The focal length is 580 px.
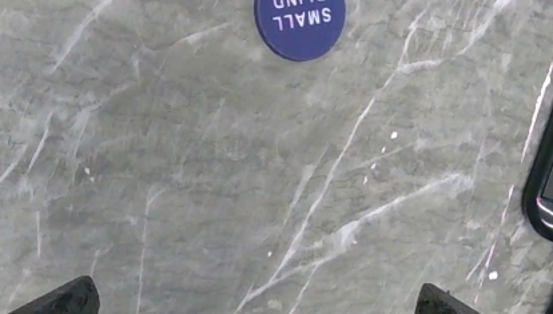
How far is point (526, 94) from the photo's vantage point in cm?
35.9

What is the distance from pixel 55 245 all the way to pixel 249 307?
4.09 inches

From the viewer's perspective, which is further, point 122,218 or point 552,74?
point 552,74

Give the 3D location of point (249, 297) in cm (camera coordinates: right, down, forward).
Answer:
(-1.4, 7.4, 29.9)

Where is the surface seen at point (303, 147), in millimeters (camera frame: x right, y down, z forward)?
(14, -4, 301)

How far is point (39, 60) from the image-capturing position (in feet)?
0.80

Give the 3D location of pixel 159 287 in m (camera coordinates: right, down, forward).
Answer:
(-0.057, 0.065, 0.278)

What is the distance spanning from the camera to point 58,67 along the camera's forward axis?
0.25 metres

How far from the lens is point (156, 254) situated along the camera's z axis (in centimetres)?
27.6

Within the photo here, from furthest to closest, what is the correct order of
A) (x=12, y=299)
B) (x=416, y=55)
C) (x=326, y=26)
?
(x=416, y=55), (x=326, y=26), (x=12, y=299)

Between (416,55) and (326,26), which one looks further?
(416,55)

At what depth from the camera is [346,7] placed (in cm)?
30.0

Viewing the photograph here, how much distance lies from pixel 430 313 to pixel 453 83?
0.23 m

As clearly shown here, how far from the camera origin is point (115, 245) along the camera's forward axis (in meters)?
0.27

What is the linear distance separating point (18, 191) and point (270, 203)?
0.12 metres

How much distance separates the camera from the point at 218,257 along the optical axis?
28.9 centimetres

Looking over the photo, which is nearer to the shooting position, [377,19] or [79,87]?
[79,87]

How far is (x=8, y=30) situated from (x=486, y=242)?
0.29 meters

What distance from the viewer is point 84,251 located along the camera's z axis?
262mm

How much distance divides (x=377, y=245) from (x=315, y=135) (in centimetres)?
7.7

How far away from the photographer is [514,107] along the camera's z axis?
1.170ft

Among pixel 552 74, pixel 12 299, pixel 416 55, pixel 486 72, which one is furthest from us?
pixel 552 74

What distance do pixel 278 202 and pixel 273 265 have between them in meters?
0.03
